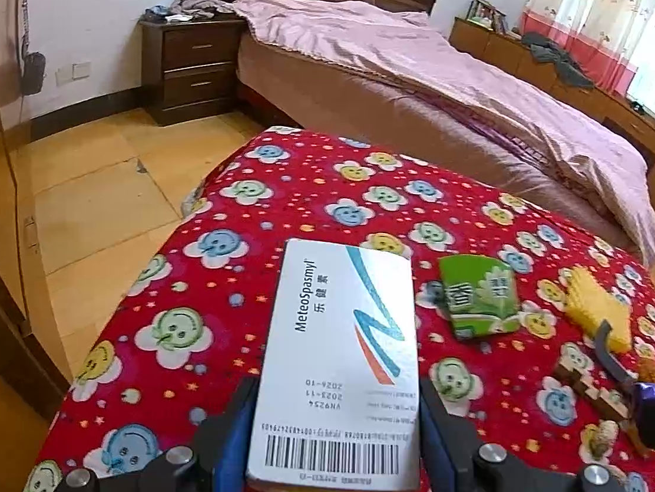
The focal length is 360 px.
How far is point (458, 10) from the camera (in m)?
2.629
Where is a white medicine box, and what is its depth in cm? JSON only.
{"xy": [345, 350], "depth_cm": 11.1}
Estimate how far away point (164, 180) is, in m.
1.172
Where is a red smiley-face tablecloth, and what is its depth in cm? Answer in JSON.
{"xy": [204, 327], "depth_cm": 19.3}
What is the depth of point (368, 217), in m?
0.298
